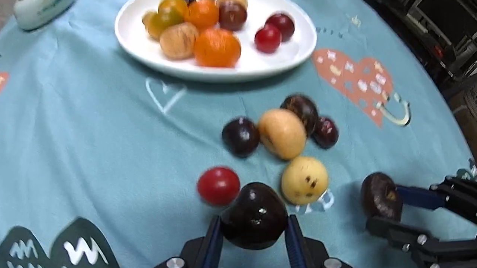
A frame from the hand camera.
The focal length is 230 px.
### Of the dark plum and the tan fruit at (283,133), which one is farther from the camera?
tan fruit

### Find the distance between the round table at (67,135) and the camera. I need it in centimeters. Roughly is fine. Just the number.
16

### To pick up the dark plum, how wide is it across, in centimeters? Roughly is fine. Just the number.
3

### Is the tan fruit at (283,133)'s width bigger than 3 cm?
Yep.

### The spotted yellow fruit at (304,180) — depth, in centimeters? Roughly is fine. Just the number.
17

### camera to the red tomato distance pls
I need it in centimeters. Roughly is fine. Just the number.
16

